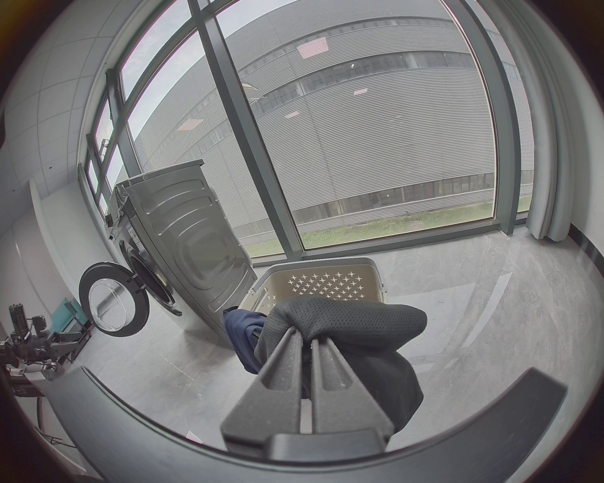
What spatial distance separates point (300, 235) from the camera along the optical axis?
118.9 cm

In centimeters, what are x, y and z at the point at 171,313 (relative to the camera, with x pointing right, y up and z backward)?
(-71.2, -39.3, -69.8)

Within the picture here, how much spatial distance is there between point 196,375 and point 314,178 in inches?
49.87

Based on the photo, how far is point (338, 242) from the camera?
114.0 centimetres

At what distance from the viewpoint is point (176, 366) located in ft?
2.07

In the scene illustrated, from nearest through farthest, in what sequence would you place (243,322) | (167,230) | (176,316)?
(243,322) < (167,230) < (176,316)

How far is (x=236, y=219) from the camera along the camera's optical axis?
4.104 ft

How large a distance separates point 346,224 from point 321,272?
625mm

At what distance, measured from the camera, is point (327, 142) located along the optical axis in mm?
824

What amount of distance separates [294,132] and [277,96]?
24.2 cm

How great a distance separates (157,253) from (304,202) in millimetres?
847

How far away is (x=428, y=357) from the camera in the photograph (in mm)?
391

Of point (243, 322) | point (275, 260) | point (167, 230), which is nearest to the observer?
point (243, 322)

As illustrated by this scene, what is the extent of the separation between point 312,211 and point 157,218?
33.53 inches

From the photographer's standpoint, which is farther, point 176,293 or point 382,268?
point 382,268

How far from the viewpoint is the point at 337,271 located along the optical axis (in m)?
0.49

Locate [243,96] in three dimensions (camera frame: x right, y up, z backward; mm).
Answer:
(-352, 867, -738)

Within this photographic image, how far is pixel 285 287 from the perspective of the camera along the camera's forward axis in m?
0.59

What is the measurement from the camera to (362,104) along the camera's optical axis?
668 mm

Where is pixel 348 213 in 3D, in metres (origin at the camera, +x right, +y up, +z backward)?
(0.296, 0.174, -1.016)

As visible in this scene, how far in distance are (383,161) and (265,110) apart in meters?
0.74

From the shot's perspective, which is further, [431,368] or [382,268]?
[382,268]

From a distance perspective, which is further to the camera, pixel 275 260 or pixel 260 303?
pixel 275 260
